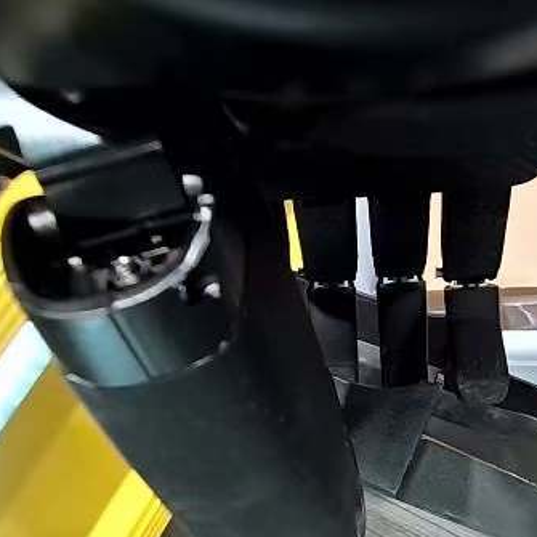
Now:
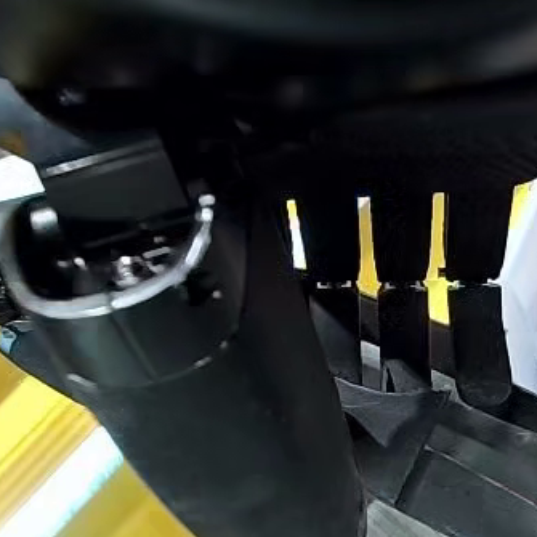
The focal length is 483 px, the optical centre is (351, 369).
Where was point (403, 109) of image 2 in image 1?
on the gripper
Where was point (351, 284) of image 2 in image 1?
on the gripper
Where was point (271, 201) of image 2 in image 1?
on the gripper
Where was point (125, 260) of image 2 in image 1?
on the gripper
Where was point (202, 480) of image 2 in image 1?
on the gripper
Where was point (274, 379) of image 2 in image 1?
on the gripper
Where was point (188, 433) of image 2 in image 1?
on the gripper
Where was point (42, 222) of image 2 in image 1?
on the gripper
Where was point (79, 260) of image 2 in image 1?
on the gripper
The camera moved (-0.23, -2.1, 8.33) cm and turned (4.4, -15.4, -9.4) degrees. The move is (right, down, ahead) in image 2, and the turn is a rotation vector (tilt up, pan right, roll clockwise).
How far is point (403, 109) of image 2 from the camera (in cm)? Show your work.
In image 1: it moves with the camera, so can't triangulate
Depth by eye ≈ 5.6 cm
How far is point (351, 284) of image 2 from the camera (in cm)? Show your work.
In image 1: it moves with the camera, so can't triangulate
Depth by eye ≈ 13.2 cm
